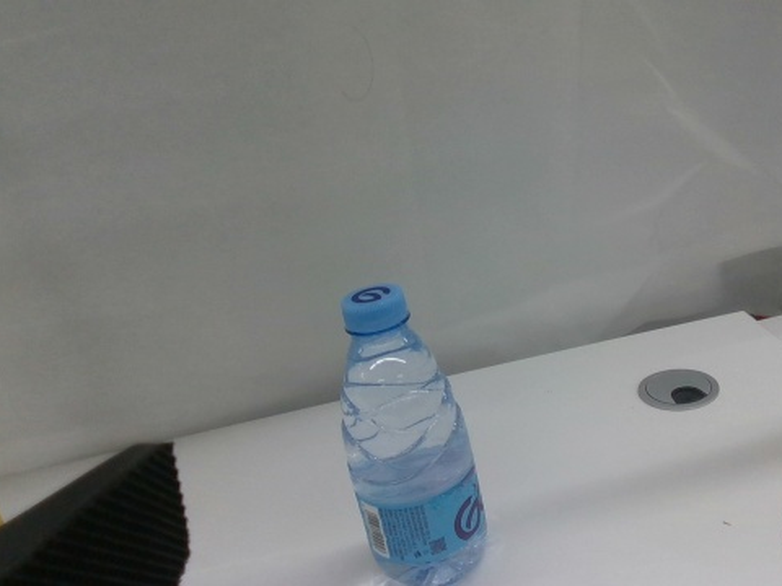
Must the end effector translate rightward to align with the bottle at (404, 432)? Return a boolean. False
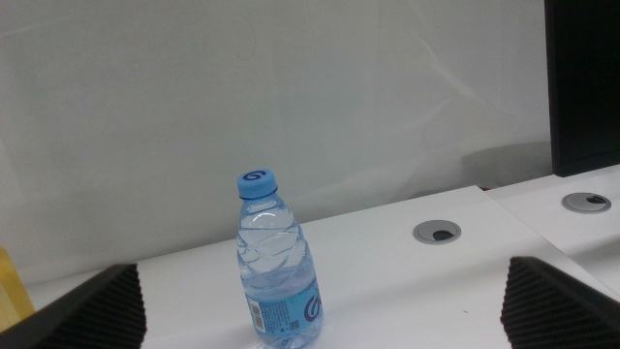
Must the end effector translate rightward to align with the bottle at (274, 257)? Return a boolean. False
